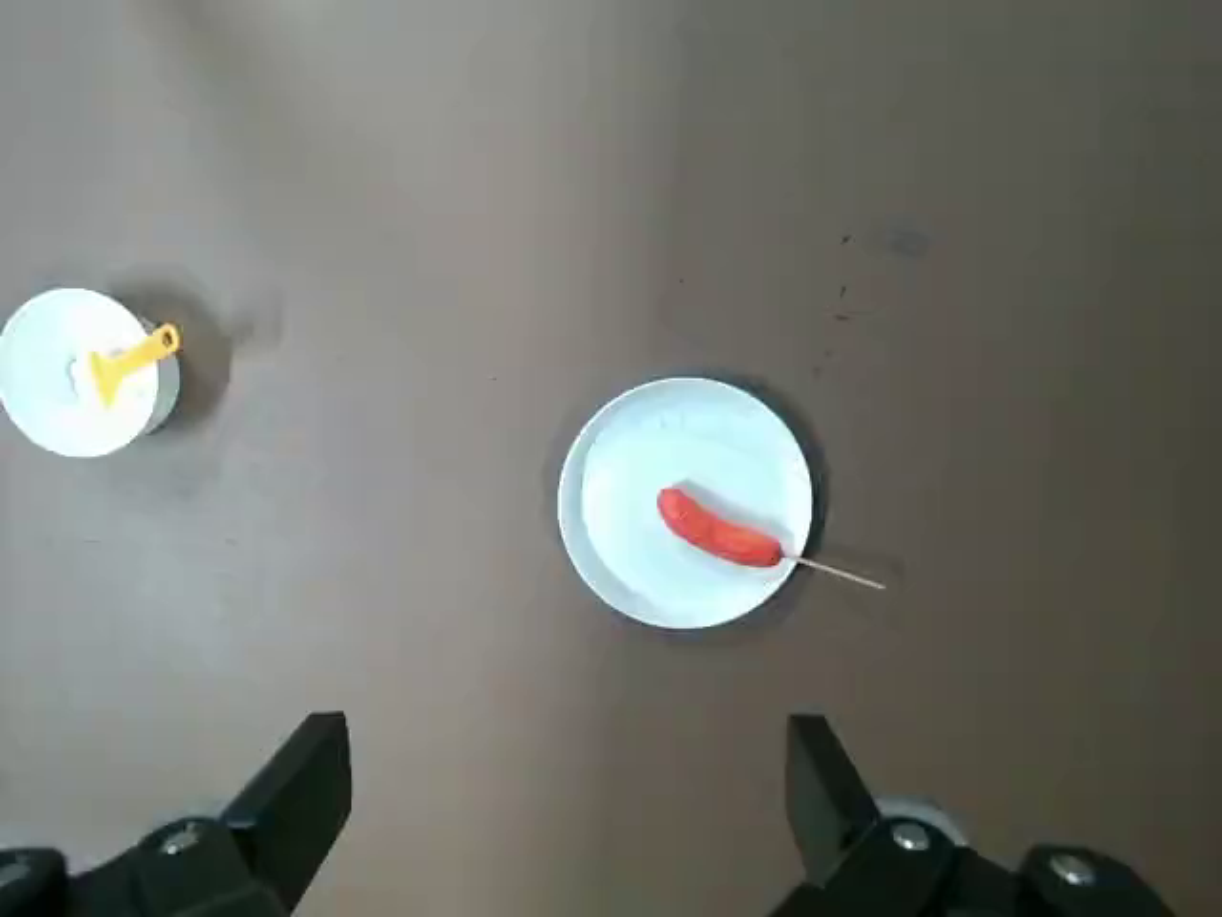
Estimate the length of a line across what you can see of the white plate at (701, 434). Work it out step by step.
Real size: about 18.6 cm
Opposite edges: (558, 503), (812, 503)
Apparent size = 812 - 558 = 254 px
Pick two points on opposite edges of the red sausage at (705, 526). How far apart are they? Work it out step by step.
Real size: about 9.5 cm
Opposite edges: (658, 502), (777, 564)
Apparent size = sqrt((777 - 658)^2 + (564 - 502)^2) = 134 px
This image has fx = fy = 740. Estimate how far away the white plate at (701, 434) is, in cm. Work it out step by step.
Distance from the camera = focal length * real size / apparent size = 740 * 18.6 / 254 = 54.2 cm
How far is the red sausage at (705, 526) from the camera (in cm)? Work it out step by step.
Distance from the camera = focal length * real size / apparent size = 740 * 9.5 / 134 = 52.5 cm
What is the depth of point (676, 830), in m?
0.58
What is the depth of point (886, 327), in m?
0.54
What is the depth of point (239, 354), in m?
0.56
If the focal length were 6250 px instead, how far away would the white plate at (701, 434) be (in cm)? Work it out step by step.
Distance from the camera = focal length * real size / apparent size = 6250 * 18.6 / 254 = 457.7 cm
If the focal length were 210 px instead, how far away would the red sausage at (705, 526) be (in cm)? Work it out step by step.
Distance from the camera = focal length * real size / apparent size = 210 * 9.5 / 134 = 14.9 cm
